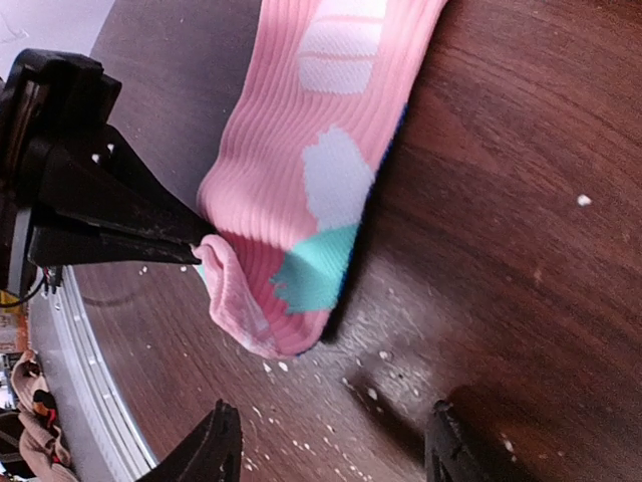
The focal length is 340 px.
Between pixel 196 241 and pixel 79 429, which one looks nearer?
pixel 196 241

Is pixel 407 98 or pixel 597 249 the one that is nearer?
pixel 597 249

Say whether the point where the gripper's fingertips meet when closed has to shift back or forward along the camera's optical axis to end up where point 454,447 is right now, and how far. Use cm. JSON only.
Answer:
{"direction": "back", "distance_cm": 2.4}

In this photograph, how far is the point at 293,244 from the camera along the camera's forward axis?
0.115m

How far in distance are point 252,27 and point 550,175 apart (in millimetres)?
165

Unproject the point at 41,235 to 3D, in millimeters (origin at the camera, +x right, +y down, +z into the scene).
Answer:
(-104, -1, 94)

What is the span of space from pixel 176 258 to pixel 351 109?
0.308 feet

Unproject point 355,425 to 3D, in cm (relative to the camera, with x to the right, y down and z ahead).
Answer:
(1.1, 6.7, 11.1)

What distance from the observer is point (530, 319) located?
82mm

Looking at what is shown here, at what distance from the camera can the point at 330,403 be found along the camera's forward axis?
0.117 meters

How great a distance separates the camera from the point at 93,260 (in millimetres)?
114

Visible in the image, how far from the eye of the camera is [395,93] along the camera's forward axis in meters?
0.105

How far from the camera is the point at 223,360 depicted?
0.152 meters

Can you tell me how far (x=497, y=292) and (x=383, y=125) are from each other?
6.3cm

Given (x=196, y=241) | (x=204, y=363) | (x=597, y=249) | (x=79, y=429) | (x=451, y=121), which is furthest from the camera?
(x=79, y=429)

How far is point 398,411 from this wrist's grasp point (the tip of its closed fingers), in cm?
2.5

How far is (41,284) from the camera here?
17.75 inches

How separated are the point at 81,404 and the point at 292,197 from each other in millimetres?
398

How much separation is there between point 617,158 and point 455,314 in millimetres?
68

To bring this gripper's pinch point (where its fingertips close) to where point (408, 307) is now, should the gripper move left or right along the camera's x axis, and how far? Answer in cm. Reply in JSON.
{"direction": "right", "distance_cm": 2.4}

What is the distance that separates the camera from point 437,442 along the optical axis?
0.262ft

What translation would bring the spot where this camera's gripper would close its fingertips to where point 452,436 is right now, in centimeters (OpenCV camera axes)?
(3.0, -0.6, -2.2)

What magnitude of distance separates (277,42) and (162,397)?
216 mm

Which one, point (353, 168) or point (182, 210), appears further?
point (182, 210)

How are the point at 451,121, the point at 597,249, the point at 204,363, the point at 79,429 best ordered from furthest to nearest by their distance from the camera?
the point at 79,429 → the point at 204,363 → the point at 451,121 → the point at 597,249

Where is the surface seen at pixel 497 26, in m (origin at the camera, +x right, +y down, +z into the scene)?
(0.058, -0.072, 0.090)

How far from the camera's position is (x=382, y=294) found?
109mm
